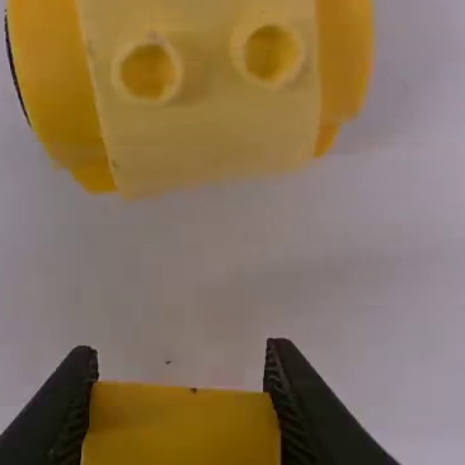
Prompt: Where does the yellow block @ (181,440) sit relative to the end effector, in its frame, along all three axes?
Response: Left 1 mm, down 1 mm, back 14 mm.

